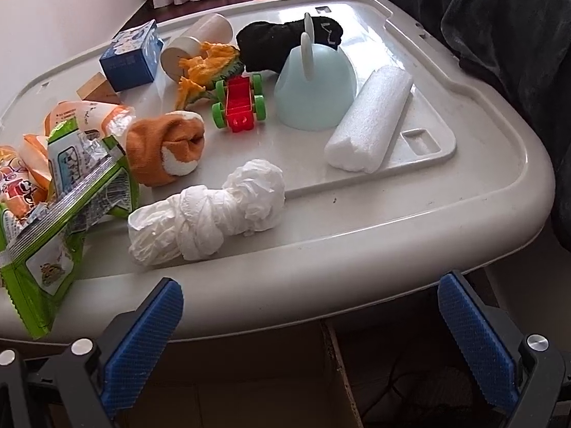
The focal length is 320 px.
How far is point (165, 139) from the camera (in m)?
0.173
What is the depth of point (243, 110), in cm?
23.2
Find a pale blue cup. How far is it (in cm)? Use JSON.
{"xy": [312, 91], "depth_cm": 22.1}
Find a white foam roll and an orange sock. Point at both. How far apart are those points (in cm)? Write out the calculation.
White foam roll: at (369, 118), depth ≈ 20.4 cm
Orange sock: at (169, 147), depth ≈ 17.2 cm
Gap across the image ≈ 12.4 cm
Depth gap = 20.4 - 17.2 = 3.2 cm
Distance = √(gap across the image² + depth gap²) = √(12.4² + 3.2²) = 12.8 cm
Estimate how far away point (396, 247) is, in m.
0.159
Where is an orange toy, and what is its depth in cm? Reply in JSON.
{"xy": [204, 66], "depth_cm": 25.9}
